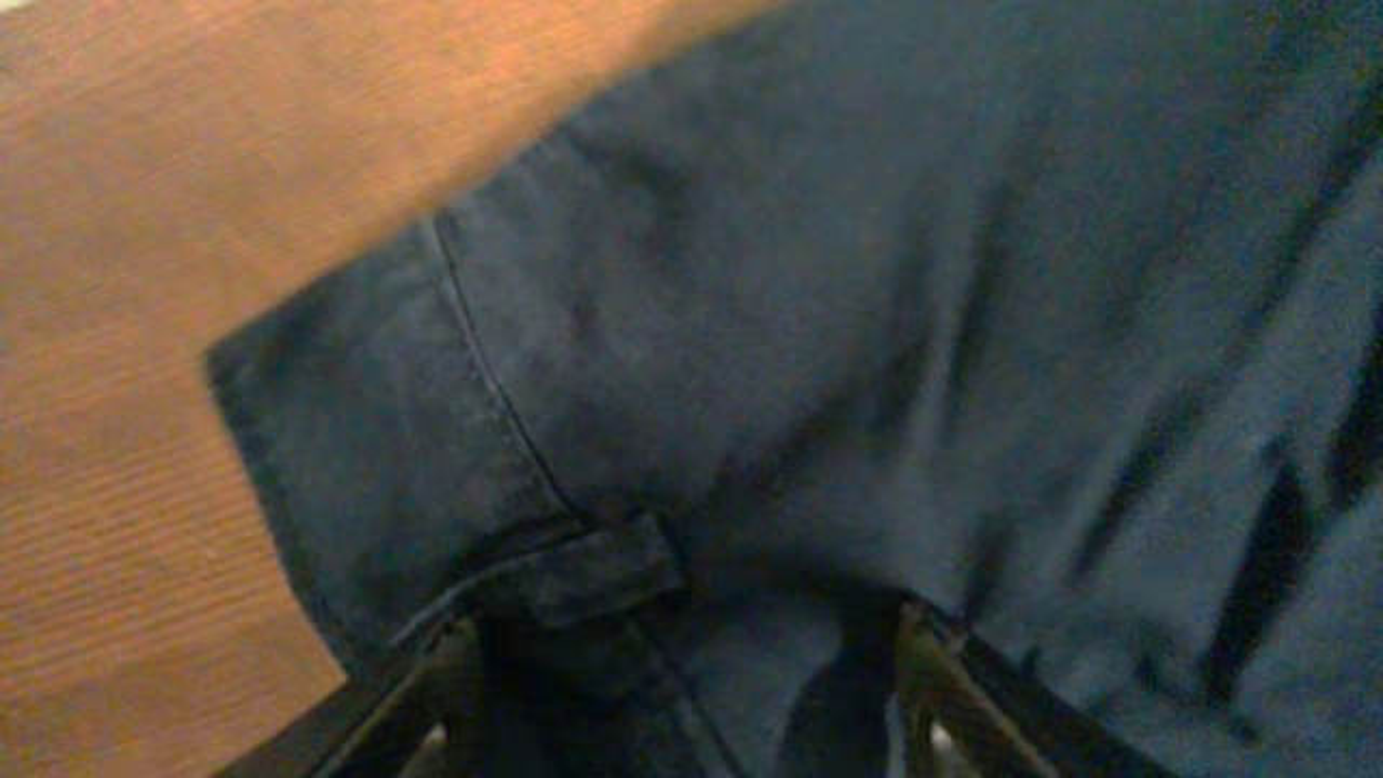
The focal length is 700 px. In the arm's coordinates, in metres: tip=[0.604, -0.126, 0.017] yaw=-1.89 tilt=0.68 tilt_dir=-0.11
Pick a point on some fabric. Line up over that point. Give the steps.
Fabric: at (900, 314)
Where the gripper would land: (712, 617)
Offset right in the picture ~ 0.034 m
Offset up in the picture ~ 0.053 m
Picture right, in the arm's axes = (cos(yaw), sin(yaw)) = (cos(-1.89), sin(-1.89)) = (-0.314, -0.949)
Picture up, in the arm's axes = (-sin(yaw), cos(yaw)) = (0.949, -0.314)
Move = offset right * picture right + offset up * picture up = 0.034 * (-0.314, -0.949) + 0.053 * (0.949, -0.314) = (0.040, -0.049) m
New position = tip + move = (0.604, -0.126) + (0.040, -0.049) = (0.644, -0.175) m
Distance to move = sqrt(0.040**2 + (-0.049)**2) = 0.063 m
Already lined up (within 0.02 m)? 0.063 >= 0.02, so no
